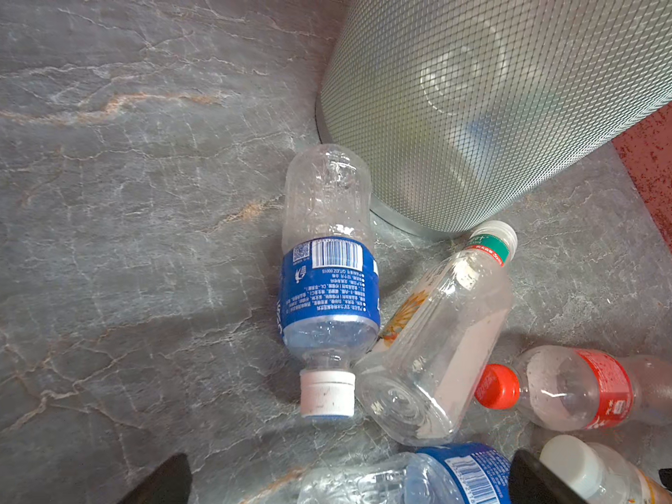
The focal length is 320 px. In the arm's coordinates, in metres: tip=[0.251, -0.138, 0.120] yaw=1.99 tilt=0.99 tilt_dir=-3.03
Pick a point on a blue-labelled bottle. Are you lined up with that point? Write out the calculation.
Blue-labelled bottle: pixel (329, 282)
Going straight down, the gripper lands at: (264, 465)
Offset right in the picture ≈ 0.013 m
Offset up in the picture ≈ 0.084 m
Picture right, in the arm's axes = (cos(yaw), sin(yaw)) = (cos(1.99), sin(1.99)) = (-0.407, 0.913)
Picture up, in the arm's axes = (-sin(yaw), cos(yaw)) = (-0.913, -0.407)
Move = offset right × picture right + offset up × picture up = 0.013 × (-0.407, 0.913) + 0.084 × (-0.913, -0.407) = (-0.082, -0.022) m
New position = tip + move = (0.251, -0.138) + (-0.082, -0.022) = (0.169, -0.160) m
Length of the move = √((-0.082)² + (-0.022)²) = 0.085 m
Lined up (within 0.02 m)? 0.085 ≥ 0.02, so no
